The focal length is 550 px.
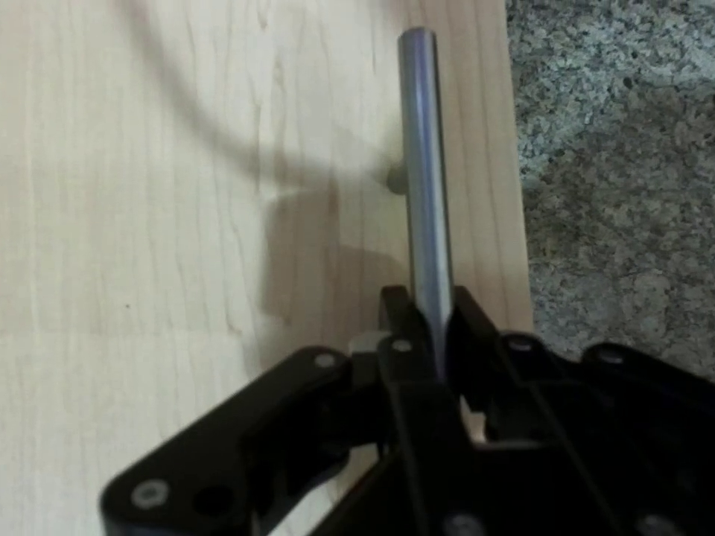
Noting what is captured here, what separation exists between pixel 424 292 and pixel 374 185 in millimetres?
56

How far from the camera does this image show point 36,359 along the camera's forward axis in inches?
6.34

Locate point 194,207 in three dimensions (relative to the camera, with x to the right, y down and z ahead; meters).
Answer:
(-0.054, -0.020, 0.178)

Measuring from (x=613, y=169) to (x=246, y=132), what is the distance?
462 mm

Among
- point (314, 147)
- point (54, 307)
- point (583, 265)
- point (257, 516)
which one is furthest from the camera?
point (583, 265)

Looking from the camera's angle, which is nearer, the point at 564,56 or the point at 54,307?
the point at 54,307

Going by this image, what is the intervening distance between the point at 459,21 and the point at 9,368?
19.2 centimetres

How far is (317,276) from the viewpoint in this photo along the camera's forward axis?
0.18 metres

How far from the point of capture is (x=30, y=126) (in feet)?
0.56

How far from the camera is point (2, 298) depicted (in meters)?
0.16

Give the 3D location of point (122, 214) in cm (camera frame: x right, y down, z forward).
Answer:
(-7.6, -1.7, 17.3)

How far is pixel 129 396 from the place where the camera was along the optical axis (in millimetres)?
165

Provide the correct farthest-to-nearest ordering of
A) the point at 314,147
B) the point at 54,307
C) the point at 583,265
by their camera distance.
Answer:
the point at 583,265 > the point at 314,147 > the point at 54,307

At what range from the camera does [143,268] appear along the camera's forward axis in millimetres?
172

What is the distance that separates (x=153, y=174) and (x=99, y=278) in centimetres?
3.8

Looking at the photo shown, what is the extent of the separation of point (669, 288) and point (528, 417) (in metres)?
0.51

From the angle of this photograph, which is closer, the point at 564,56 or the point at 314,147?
the point at 314,147

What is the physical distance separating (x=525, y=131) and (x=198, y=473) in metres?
0.51

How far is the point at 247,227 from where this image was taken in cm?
18.1

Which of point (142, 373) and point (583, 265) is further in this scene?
point (583, 265)

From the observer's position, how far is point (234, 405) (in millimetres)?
103

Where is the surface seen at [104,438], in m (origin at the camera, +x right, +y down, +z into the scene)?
(-0.077, 0.052, 0.162)

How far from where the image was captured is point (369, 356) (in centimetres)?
13.0
